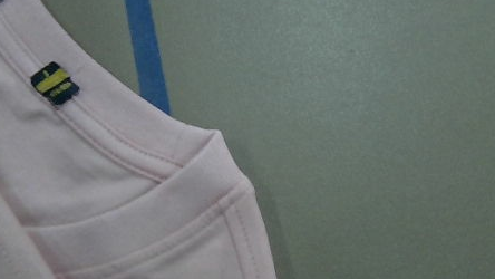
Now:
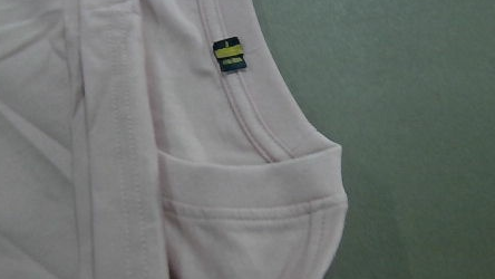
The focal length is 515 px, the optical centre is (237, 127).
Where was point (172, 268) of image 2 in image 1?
moved
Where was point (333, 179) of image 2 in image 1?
moved
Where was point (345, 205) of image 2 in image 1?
moved
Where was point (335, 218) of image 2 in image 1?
moved
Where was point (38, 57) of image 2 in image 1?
out of view
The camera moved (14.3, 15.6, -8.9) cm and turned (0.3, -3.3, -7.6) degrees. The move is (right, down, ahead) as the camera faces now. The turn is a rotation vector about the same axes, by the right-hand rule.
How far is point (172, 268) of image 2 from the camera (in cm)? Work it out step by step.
Same point in image 1: it moved, so can't triangulate
Depth by eye ≈ 19.4 cm
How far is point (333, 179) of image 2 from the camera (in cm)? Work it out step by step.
Same point in image 1: it moved, so can't triangulate
Depth by eye ≈ 19.4 cm
